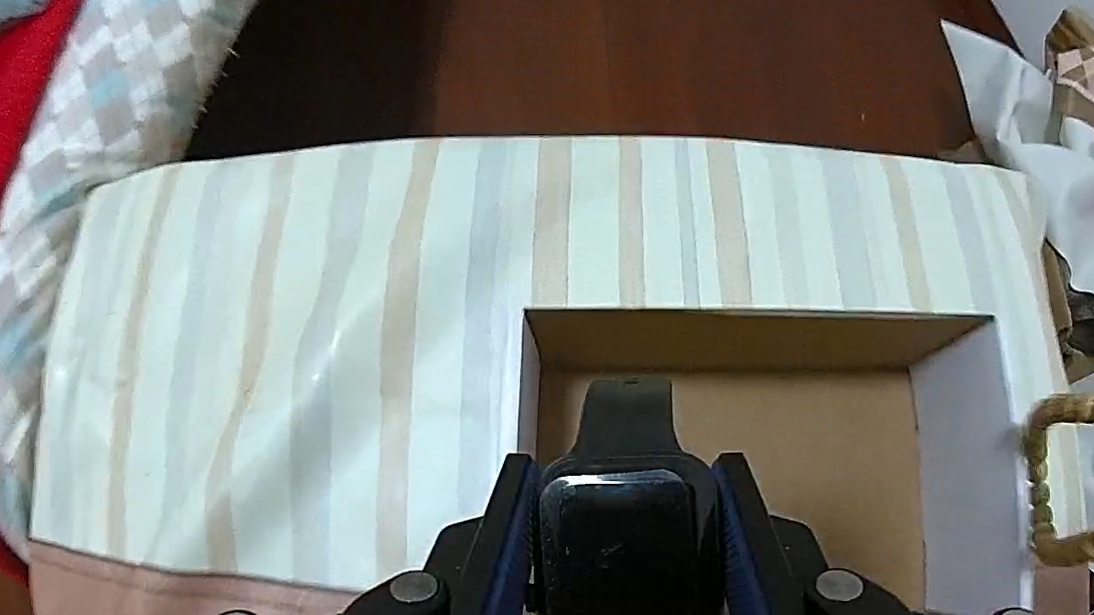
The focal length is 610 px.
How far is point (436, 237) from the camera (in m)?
0.268
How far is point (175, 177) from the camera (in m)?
0.275
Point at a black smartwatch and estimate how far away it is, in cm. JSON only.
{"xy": [625, 513], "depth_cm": 10.1}
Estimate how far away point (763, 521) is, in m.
0.097
